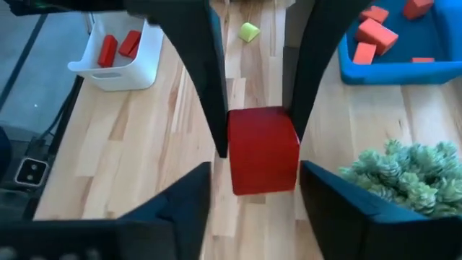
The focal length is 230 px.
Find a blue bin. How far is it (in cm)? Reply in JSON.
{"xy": [430, 35], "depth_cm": 42.0}
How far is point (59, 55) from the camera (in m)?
1.695
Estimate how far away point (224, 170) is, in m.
0.388
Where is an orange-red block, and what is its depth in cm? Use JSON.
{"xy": [262, 136], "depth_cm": 10.1}
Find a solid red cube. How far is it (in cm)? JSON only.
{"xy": [131, 42], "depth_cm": 50.9}
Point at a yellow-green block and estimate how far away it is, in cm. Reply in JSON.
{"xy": [249, 32], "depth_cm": 47.3}
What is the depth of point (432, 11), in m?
0.432
